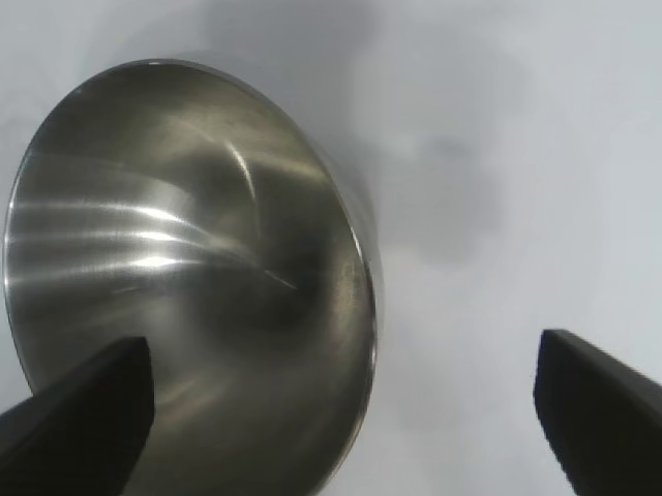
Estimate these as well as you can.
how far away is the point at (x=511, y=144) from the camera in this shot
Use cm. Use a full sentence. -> The estimated depth of the point at (x=511, y=144) from the camera is 24.6 centimeters.
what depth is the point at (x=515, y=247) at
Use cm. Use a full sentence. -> In camera coordinates, the point at (x=515, y=247) has a depth of 24.7 centimeters.
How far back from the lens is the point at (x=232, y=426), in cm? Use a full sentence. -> In camera coordinates, the point at (x=232, y=426) has a depth of 25.1 centimeters.
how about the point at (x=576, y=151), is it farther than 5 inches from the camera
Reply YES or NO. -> YES.
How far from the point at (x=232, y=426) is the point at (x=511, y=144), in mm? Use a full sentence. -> The distance from the point at (x=511, y=144) to the point at (x=232, y=426) is 186 millimeters.
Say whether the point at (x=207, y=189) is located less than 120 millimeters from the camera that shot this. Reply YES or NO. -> NO.
